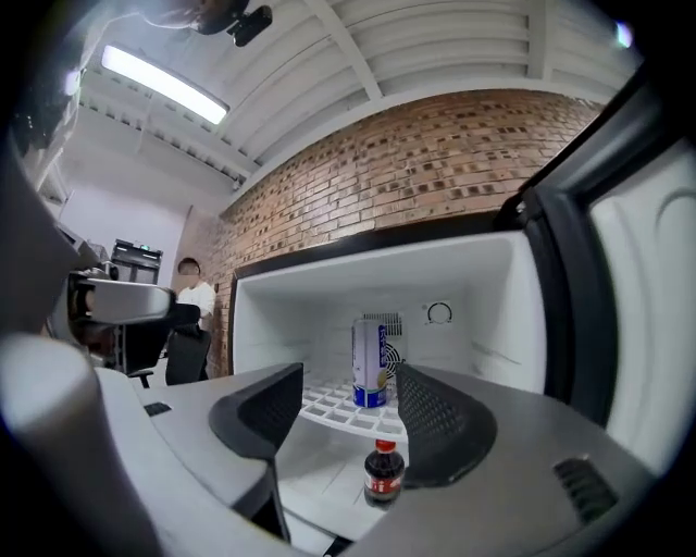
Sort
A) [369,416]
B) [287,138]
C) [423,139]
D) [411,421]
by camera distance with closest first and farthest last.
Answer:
[411,421]
[369,416]
[423,139]
[287,138]

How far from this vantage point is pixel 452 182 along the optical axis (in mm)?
581

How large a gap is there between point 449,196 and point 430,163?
22.0 cm

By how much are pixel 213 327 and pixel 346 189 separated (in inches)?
69.71

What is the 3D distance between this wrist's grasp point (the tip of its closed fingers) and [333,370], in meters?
0.315

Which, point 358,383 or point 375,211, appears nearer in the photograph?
point 358,383

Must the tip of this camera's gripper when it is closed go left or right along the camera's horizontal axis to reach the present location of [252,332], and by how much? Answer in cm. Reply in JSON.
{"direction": "left", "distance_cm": 16.5}

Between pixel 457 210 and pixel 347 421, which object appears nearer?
pixel 347 421

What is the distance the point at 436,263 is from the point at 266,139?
2.263 m

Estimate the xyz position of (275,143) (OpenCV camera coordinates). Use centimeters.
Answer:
(-84.6, -159.0, 147.1)

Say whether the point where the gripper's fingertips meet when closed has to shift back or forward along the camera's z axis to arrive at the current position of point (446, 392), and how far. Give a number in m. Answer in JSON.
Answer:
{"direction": "back", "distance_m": 0.052}

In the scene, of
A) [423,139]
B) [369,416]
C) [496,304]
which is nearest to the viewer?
[496,304]

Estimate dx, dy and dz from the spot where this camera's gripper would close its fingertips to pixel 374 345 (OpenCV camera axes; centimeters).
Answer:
(4.5, 4.2, 12.4)

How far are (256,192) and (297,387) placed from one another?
1.883 meters

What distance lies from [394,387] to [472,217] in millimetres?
316

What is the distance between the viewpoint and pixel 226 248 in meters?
1.488

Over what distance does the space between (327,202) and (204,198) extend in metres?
1.902

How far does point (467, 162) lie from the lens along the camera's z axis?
0.560 meters

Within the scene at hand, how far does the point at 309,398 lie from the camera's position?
0.794 feet

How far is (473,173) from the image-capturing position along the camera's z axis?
1.776ft

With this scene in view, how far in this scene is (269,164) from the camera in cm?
142.5

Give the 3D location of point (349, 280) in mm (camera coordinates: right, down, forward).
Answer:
(1, -1, 227)

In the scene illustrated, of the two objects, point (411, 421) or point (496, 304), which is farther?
point (496, 304)

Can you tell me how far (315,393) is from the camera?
0.266 m

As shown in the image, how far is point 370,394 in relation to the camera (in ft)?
0.692

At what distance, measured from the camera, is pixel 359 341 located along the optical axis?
235mm

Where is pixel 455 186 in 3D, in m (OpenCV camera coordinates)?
(0.454, -0.404, 0.575)
